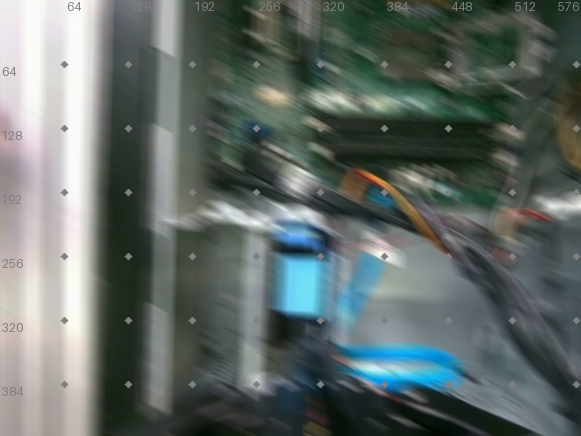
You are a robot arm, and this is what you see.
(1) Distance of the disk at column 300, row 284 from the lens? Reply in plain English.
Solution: Somewhere near 0.161 meters.
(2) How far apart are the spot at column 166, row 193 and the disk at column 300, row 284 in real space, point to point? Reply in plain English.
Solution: I get 0.070 meters.
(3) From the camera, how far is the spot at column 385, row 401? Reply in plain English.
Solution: Roughly 0.106 meters from the viewpoint.
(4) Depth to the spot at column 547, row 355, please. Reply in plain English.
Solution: About 0.193 meters.
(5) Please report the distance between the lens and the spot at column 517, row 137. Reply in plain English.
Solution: Approximately 0.297 meters.
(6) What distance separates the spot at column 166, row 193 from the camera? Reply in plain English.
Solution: Close to 0.152 meters.
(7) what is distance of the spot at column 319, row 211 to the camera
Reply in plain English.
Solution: About 0.241 meters from the camera.
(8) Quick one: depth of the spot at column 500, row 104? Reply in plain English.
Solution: It's 0.288 meters away.
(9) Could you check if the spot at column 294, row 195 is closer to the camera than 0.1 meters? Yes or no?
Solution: no
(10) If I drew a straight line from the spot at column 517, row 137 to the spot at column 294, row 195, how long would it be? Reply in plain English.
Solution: Approximately 0.204 meters.
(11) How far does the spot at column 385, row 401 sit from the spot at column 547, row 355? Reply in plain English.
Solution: It comes to 0.143 meters.
